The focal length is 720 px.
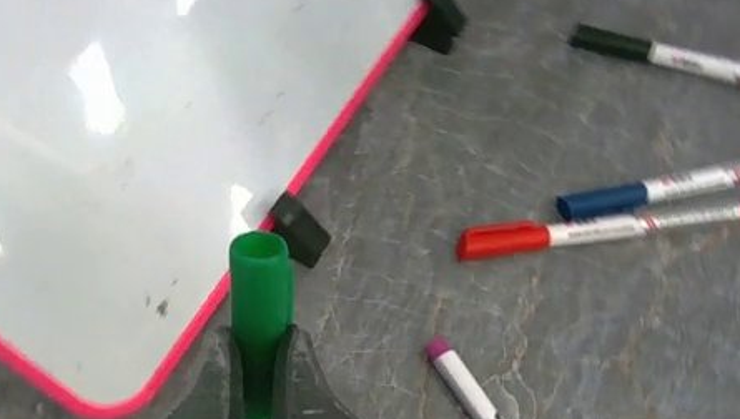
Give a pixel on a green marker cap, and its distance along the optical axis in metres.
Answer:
(260,296), 0.132 metres

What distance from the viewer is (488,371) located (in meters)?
0.317

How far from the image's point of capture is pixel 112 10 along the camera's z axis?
27.3 centimetres

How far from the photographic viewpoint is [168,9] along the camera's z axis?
11.42 inches

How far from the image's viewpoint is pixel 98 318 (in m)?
0.265

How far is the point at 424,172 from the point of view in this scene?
36.9 centimetres

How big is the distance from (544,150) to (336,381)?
6.38 inches

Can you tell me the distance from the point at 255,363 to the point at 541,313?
0.234 metres

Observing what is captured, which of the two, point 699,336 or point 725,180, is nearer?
point 699,336

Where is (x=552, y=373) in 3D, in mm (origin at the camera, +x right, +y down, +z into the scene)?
(78, 71, 320)

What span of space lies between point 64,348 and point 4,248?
0.043 metres

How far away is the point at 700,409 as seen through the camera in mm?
318

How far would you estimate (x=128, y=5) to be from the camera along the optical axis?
0.278 m

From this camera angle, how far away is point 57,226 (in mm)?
255

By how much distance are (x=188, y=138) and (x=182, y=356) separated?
0.095 meters

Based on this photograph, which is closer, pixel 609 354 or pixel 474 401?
pixel 474 401

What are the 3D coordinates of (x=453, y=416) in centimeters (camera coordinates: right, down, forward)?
(3.4, 8.8, 30.6)

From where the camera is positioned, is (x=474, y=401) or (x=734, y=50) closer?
(x=474, y=401)
